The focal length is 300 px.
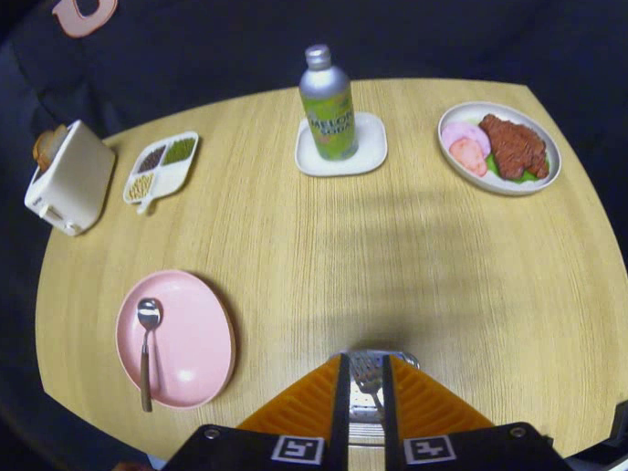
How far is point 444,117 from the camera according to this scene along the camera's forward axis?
0.41m

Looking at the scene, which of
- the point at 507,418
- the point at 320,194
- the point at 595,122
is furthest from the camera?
the point at 595,122

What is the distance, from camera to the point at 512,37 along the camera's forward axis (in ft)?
1.25

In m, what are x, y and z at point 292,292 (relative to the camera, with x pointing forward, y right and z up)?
(0.352, -0.027, -0.078)

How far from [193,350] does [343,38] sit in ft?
2.19

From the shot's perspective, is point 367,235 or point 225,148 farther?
point 225,148

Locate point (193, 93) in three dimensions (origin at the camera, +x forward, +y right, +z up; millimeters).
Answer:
(638, -325, 407)

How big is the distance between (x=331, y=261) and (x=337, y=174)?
0.15 m

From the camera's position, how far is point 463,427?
0.223 ft

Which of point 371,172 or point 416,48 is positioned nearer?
point 371,172

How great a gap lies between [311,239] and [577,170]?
0.46 m

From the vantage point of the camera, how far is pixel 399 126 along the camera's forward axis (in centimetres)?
45.6

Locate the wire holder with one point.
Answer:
[378,356]

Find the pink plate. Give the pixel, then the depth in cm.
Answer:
(191, 347), 33.9 cm

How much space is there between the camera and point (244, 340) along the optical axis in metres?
0.34

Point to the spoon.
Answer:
(146,338)

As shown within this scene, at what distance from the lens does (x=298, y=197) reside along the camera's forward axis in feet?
1.38

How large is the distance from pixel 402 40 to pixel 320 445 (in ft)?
2.24

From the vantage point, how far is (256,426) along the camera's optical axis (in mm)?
80

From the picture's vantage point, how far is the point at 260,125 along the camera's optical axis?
1.732 ft
